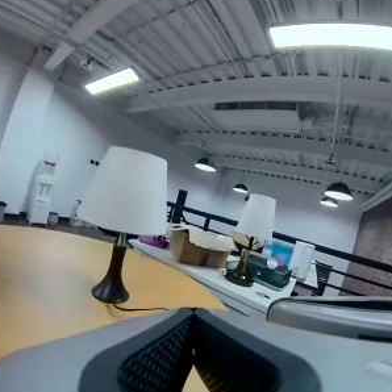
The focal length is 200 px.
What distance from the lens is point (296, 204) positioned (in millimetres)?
5318

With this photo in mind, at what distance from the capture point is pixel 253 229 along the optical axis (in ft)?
2.52

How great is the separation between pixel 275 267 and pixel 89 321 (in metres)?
0.79

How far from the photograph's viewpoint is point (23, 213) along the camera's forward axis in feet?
9.34

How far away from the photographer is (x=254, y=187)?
604.9cm

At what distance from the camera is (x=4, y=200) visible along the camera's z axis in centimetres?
250.9

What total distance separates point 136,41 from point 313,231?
570.1 cm

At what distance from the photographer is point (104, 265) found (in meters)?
0.62

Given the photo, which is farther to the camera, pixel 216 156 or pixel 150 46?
pixel 216 156

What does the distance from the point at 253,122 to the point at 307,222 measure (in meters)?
3.39

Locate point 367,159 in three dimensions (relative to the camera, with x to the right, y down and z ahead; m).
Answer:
(3.235, -0.734, 3.086)

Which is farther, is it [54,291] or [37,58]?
[37,58]

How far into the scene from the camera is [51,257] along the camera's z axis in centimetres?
53.7

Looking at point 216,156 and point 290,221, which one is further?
point 216,156

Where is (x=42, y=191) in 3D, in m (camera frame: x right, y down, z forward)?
(-2.600, -0.117, 2.866)

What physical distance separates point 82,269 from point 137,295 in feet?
0.67

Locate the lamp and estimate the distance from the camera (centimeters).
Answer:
[124,191], 37.7 centimeters

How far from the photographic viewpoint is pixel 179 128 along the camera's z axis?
5356 millimetres
